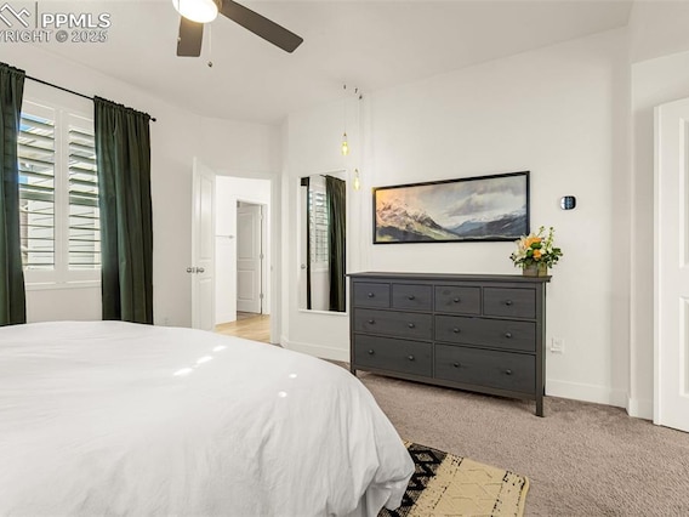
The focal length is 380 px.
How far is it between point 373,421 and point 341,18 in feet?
8.59

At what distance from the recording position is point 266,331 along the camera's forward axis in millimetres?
5598

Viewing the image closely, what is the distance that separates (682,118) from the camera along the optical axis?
2.43 m

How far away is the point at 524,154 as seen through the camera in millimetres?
3147

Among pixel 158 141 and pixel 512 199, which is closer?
pixel 512 199

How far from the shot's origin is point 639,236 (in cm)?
267

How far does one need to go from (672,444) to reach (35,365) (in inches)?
126

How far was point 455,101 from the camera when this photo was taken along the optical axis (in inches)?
136

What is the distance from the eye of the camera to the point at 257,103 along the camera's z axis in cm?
417

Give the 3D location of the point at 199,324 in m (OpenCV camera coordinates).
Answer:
(-1.47, 0.67, 3.91)

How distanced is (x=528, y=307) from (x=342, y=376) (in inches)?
70.7

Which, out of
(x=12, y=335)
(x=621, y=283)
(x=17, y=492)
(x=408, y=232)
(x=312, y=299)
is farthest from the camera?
(x=312, y=299)

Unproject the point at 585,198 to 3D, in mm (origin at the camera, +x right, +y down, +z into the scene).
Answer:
(1839, -459, 2918)

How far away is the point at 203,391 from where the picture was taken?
1.09 metres

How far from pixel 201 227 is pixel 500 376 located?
314 cm

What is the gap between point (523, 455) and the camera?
2.11m

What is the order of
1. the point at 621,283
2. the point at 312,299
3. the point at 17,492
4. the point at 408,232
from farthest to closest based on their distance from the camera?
1. the point at 312,299
2. the point at 408,232
3. the point at 621,283
4. the point at 17,492

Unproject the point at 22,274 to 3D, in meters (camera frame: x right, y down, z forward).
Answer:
(-2.38, 0.12, 2.85)

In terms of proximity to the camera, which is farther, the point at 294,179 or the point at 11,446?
the point at 294,179

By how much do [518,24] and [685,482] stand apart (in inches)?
117

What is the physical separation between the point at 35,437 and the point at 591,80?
12.2ft

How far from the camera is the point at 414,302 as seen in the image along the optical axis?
122 inches

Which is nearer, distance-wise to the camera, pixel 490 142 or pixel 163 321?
pixel 490 142
